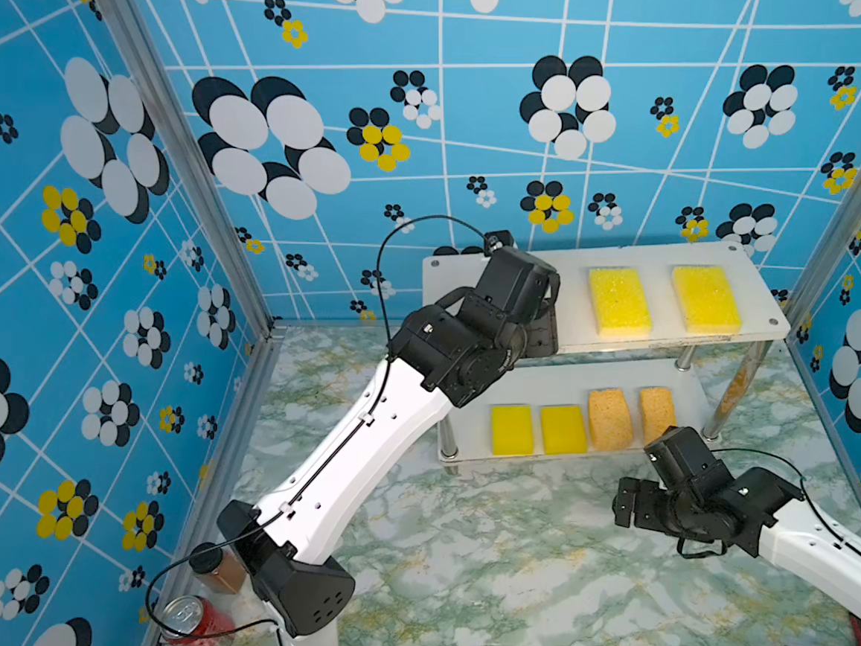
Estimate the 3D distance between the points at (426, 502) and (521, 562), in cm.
19.6
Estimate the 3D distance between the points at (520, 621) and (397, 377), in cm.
53.7
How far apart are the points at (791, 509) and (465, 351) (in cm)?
36.4
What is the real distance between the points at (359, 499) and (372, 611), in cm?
46.2
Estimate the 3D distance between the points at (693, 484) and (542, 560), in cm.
36.1
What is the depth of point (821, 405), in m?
1.15
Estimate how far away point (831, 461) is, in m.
1.01
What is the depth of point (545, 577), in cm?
88.0
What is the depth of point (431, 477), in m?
0.99
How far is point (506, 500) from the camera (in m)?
0.96
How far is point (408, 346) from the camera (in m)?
0.48
